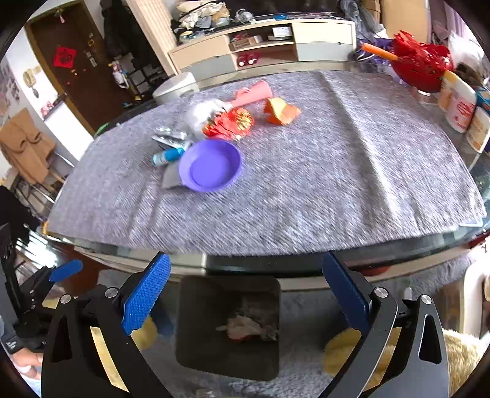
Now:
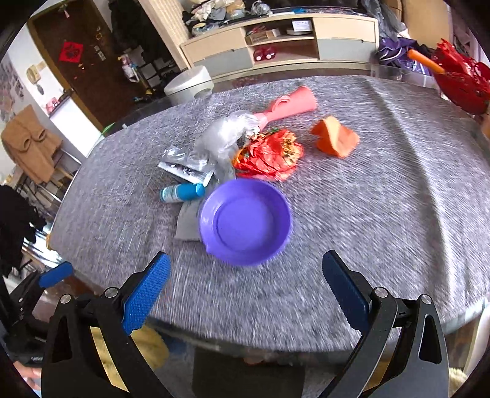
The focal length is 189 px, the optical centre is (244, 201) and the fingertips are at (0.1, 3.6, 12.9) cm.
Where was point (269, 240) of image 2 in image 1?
[226, 176]
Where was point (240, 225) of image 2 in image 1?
[207, 170]
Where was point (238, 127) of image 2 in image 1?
[208, 109]
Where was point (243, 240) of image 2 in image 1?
[208, 179]
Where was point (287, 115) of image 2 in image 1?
[248, 102]
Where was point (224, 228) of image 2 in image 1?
[196, 173]
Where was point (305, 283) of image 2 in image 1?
[253, 203]
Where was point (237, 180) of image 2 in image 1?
[206, 141]
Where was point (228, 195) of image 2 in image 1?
[199, 152]
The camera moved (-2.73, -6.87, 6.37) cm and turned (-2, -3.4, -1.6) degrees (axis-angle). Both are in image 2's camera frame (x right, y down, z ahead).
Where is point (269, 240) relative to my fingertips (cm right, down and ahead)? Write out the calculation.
Same point in image 1: (226, 176)
Lens distortion: small
With the camera's turn undone = (226, 176) rotated by (2, 3.4, 1.6) degrees = (238, 169)
Shift in y = 169 - 240 = -71 px
Pixels from centre = 169 - 201 = -32 px
Depth = (focal length * move down - pixels from centre * move ahead) / shift = (189 * (-6.87) - (-32) * 6.37) / (-71) = (-1298.43 - (-203.84)) / (-71) = -1094.59 / (-71) = 15.4 cm
Right of the camera = (x - centre x) * depth / focal length = (269 - 244) * 15.4 / 189 = 2.0 cm
Down from the camera = (y - centre y) * depth / focal length = (240 - 201) * 15.4 / 189 = 3.2 cm
Offset = (right, down, depth) - fingertips = (2.0, 3.2, 15.4) - (0.1, 3.6, 12.9) = (1.9, -0.4, 2.5) cm
Is that point where the fingertips would close? no
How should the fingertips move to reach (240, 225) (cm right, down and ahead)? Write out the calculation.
Same point in image 1: (207, 170)
Lens distortion: small
With the camera's turn undone = (207, 170) rotated by (2, 3.4, 1.6) degrees = (219, 163)
Shift in y = 163 - 225 = -62 px
Pixels from centre = 163 - 201 = -38 px
Depth = (focal length * move down - pixels from centre * move ahead) / shift = (189 * (-6.87) - (-38) * 6.37) / (-62) = (-1298.43 - (-242.06)) / (-62) = -1056.37 / (-62) = 17.0 cm
Right of the camera = (x - centre x) * depth / focal length = (240 - 244) * 17.0 / 189 = -0.4 cm
Down from the camera = (y - centre y) * depth / focal length = (225 - 201) * 17.0 / 189 = 2.2 cm
Offset = (right, down, depth) - fingertips = (-0.4, 2.2, 17.0) - (0.1, 3.6, 12.9) = (-0.5, -1.4, 4.1) cm
Is that point where the fingertips would close? no
